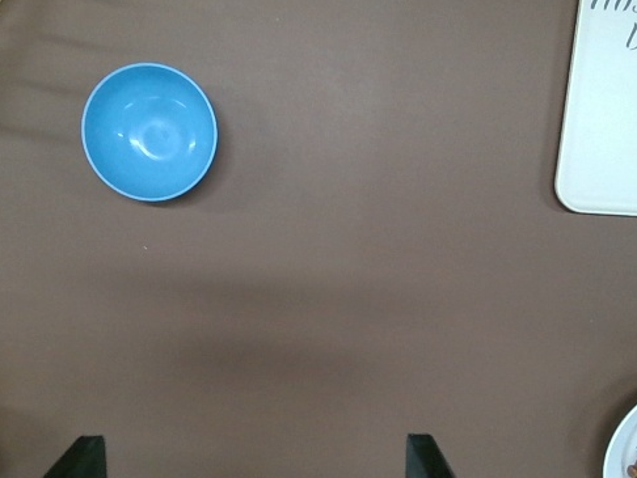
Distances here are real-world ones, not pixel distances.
Based on this photo, what's the distance between point [125, 153] and point [598, 275]? 21 inches
From where this photo was taken, how far away is point [125, 153]? 21 inches
what depth is point [240, 313] at 23 inches
need distance point [561, 322] to point [304, 21] 18 inches
How far is point [490, 181] from where the picture was taken? 23 inches
